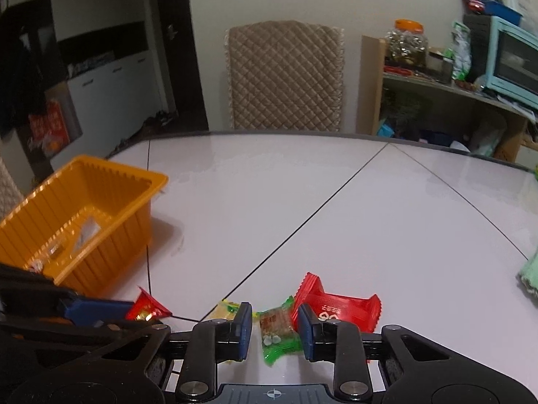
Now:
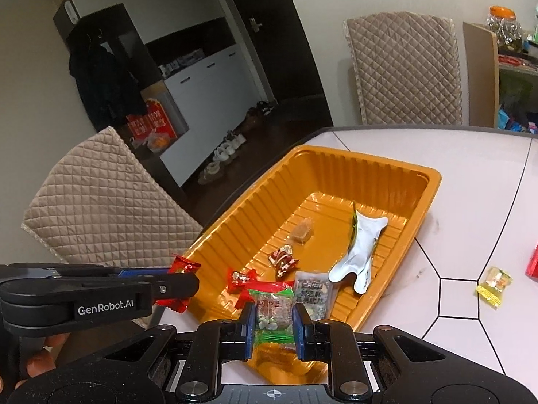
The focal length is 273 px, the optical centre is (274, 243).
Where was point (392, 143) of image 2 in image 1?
[194, 150]
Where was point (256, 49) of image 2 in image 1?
[167, 57]
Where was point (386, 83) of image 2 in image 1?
[259, 94]
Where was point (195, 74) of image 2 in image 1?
[99, 77]
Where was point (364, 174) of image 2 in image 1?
[111, 184]
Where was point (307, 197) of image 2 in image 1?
[80, 210]
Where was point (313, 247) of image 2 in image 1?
[58, 263]
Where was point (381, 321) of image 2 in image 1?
hidden
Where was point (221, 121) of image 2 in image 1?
[116, 129]
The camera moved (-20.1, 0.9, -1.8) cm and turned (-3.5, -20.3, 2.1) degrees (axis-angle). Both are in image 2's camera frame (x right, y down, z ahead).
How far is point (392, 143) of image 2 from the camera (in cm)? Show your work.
In image 1: (194, 150)
Lens distortion: too large to triangulate
Depth ≈ 43.9 cm
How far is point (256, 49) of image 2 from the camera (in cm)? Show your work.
In image 1: (167, 57)
Lens distortion: too large to triangulate
Depth ≈ 250.0 cm
